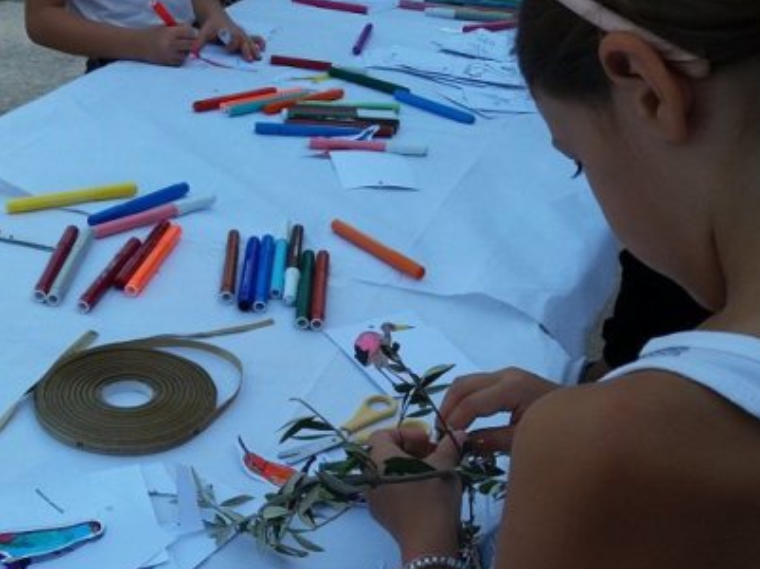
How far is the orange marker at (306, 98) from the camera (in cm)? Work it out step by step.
Edge pixels: (261, 111), (344, 92)
Real size across the line of sight ≈ 17.1 cm
Size in pixels = √((344 - 261)² + (111 - 92)²) = 85 px
Focal length ≈ 1100 px
Distance = focal length × real size / size in pixels = 1100 × 17.1 / 85 = 221.3 cm
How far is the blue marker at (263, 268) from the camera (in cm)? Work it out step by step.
Edge pixels: (269, 234), (259, 311)
Real size across the line of sight ≈ 11.1 cm
Size in pixels = √((269 - 259)² + (311 - 234)²) = 78 px
Distance = focal length × real size / size in pixels = 1100 × 11.1 / 78 = 156.5 cm
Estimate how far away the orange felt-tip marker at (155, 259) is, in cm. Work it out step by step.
Edge pixels: (180, 225), (127, 295)
Real size across the line of sight ≈ 12.6 cm
Size in pixels = √((180 - 127)² + (295 - 225)²) = 88 px
Distance = focal length × real size / size in pixels = 1100 × 12.6 / 88 = 157.5 cm
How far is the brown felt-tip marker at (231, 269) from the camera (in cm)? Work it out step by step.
Edge pixels: (236, 229), (226, 301)
Real size across the line of sight ≈ 10.3 cm
Size in pixels = √((236 - 226)² + (301 - 229)²) = 73 px
Distance = focal length × real size / size in pixels = 1100 × 10.3 / 73 = 155.2 cm
